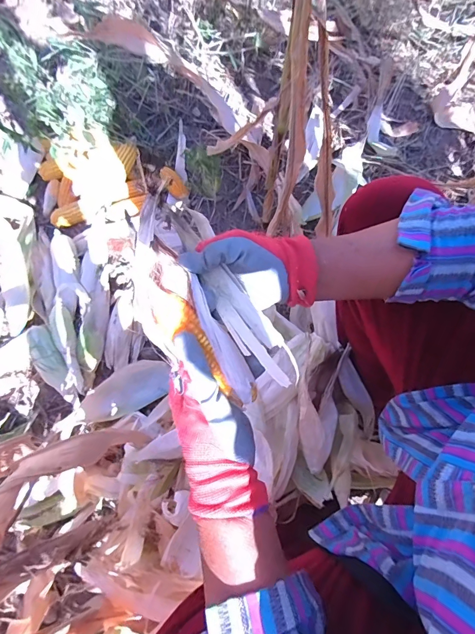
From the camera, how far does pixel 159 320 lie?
0.287 metres

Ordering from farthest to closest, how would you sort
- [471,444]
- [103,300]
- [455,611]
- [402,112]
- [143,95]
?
1. [143,95]
2. [402,112]
3. [103,300]
4. [471,444]
5. [455,611]

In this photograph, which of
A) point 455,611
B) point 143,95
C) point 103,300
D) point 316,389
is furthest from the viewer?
point 143,95

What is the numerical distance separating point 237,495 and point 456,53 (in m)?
1.097

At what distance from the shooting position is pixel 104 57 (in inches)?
33.77

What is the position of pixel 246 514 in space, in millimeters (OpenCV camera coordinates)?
(7, 156, 277)

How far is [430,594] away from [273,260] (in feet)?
0.912

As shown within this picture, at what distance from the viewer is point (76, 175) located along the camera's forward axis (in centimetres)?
94.1

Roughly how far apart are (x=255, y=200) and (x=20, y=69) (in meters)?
0.651

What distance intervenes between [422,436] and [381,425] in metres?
0.082

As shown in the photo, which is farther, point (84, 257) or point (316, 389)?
point (84, 257)

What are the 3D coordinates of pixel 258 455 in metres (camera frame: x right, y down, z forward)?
(0.030, 0.199, 0.504)

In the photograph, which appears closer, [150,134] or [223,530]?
[223,530]

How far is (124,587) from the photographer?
431mm

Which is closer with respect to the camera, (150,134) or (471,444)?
(471,444)

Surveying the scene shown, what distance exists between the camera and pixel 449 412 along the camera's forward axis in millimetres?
376

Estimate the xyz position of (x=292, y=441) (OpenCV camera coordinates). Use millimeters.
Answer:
(84, 192, 541)

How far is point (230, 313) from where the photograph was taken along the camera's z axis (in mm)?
294

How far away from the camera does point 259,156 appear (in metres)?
0.821

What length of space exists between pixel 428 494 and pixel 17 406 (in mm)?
803

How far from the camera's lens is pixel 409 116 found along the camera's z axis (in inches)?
34.50

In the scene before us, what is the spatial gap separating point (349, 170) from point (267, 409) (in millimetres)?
577

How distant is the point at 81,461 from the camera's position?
0.372 m
